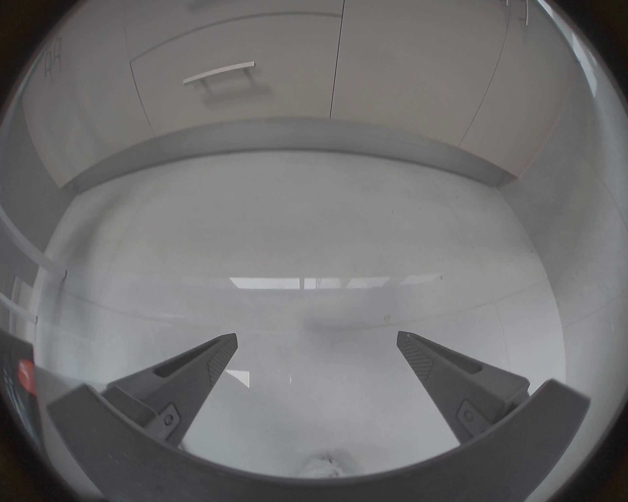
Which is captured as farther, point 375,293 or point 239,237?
point 239,237

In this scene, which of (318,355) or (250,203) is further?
(250,203)

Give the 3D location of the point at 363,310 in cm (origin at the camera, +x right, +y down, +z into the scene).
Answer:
(6.9, 8.2, 22.3)

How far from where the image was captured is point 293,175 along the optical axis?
368 millimetres

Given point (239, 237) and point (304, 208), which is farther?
point (304, 208)

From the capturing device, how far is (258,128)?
0.366m

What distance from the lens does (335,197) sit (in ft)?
1.105

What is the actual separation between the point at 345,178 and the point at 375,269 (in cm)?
23.1

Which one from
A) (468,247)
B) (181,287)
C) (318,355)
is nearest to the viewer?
(318,355)

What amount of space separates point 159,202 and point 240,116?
0.275m

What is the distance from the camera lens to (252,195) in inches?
12.84

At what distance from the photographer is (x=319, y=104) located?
0.293 metres

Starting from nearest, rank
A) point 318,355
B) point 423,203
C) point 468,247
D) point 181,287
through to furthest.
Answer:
point 318,355 < point 181,287 < point 468,247 < point 423,203

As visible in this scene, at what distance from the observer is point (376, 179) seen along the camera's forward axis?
1.260 ft

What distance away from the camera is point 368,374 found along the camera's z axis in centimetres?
17.9

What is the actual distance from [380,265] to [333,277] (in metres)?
0.080

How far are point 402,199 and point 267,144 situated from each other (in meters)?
0.383

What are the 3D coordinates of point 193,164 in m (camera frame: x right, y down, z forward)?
(-0.344, -0.246, 0.390)

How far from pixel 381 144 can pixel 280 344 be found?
52.7cm

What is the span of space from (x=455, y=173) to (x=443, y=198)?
24.7 cm

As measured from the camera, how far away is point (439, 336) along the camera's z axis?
0.669ft

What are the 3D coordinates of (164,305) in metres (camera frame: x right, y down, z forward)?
(-0.228, 0.083, 0.200)

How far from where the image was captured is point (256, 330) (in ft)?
0.654
